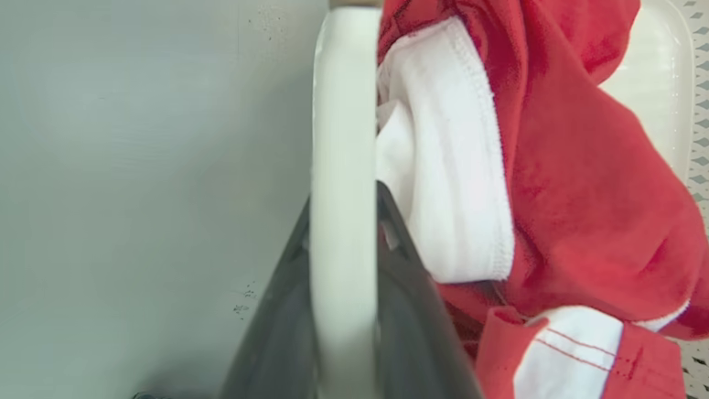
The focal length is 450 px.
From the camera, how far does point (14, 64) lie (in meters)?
0.324

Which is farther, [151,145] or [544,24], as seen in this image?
[151,145]

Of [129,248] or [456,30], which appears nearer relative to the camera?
[456,30]

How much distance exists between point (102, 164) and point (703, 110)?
0.427m

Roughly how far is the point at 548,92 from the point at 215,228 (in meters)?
0.317

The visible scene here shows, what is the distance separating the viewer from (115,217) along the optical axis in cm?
36.4

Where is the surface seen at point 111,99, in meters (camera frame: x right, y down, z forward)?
(-0.198, -0.082, 0.351)

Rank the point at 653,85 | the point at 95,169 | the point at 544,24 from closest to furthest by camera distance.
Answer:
the point at 544,24 < the point at 653,85 < the point at 95,169

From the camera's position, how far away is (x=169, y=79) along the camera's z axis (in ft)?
1.183

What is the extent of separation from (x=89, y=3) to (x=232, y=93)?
131mm

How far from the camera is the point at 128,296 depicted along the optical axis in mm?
380

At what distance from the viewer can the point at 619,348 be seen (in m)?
0.142

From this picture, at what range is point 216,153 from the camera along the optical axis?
14.97 inches

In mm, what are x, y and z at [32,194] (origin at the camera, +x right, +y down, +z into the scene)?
(-256, -4, 341)

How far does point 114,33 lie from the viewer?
34.4 cm

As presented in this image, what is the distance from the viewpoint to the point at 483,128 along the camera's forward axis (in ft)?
0.462

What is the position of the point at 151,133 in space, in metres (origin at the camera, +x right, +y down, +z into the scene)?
(-0.170, -0.055, 0.364)

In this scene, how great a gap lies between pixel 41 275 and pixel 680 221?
0.419 meters

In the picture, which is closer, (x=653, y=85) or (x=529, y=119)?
(x=529, y=119)

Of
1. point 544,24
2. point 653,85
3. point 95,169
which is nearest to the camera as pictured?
point 544,24

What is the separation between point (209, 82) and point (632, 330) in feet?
1.114

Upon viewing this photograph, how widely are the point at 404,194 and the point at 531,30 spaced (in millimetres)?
68

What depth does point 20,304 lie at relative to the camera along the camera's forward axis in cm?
35.0
